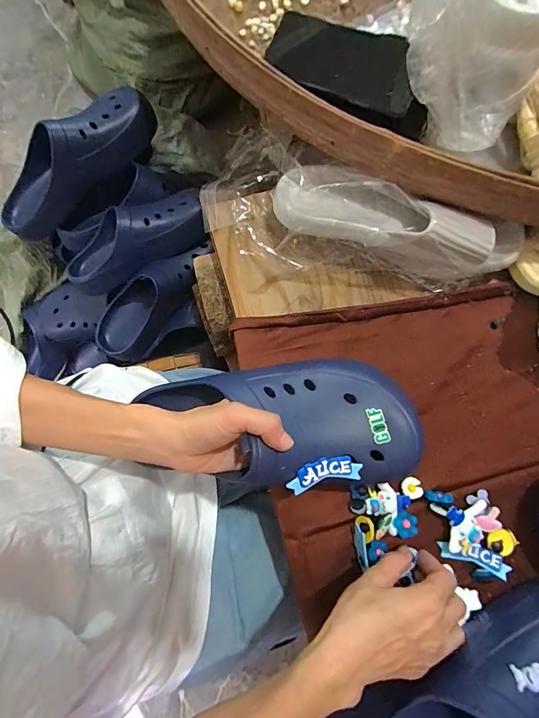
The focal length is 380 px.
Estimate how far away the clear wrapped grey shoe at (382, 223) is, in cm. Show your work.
Edge pixels: (274, 187), (509, 265)
Physical size across the view ≈ 25.6 cm
Size in pixels = sqrt((509 - 274)^2 + (265 - 187)^2) = 248 px
Depth = focal length * physical size / size in pixels = 380 * 25.6 / 248 = 39.2 cm
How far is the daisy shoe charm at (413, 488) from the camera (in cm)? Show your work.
Edge pixels: (412, 476), (412, 500)
Physical size across the view ≈ 2.4 cm
Size in pixels = 500 - 476 = 24 px
Depth = focal length * physical size / size in pixels = 380 * 2.4 / 24 = 38.0 cm
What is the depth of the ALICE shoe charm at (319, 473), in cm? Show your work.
Edge pixels: (285, 485), (362, 466)
Physical size across the view ≈ 6.7 cm
Size in pixels = sqrt((362 - 285)^2 + (485 - 466)^2) = 79 px
Depth = focal length * physical size / size in pixels = 380 * 6.7 / 79 = 32.2 cm
